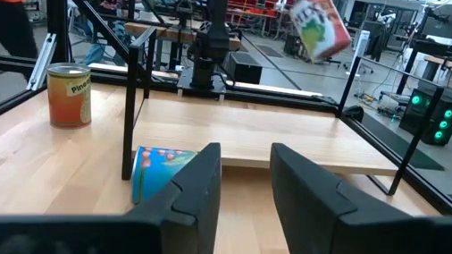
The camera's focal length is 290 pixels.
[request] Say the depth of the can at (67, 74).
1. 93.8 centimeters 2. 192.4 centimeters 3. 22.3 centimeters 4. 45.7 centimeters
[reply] 4. 45.7 centimeters
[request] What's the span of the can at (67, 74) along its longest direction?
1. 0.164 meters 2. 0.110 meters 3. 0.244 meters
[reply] 2. 0.110 meters
